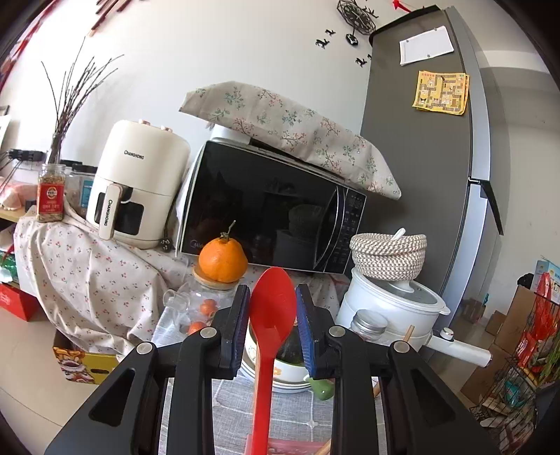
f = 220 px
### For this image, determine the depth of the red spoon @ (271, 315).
127mm

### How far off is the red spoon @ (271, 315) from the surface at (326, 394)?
205mm

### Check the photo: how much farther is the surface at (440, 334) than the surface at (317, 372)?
270mm

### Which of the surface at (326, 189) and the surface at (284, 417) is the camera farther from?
The surface at (326, 189)

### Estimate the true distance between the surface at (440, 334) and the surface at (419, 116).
732mm

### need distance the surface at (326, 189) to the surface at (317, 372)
497mm

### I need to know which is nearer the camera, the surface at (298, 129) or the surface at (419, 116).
The surface at (298, 129)

